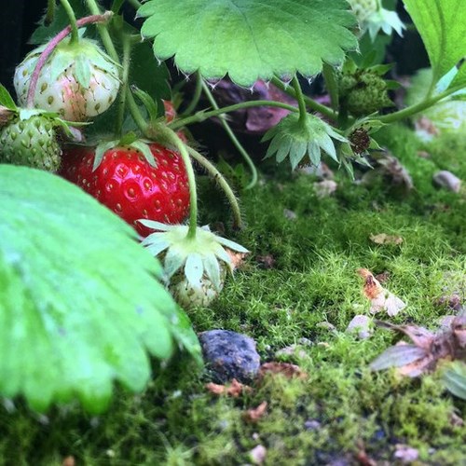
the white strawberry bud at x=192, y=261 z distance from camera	19.8 cm
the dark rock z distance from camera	18.8 cm
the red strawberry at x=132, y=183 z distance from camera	21.4 cm
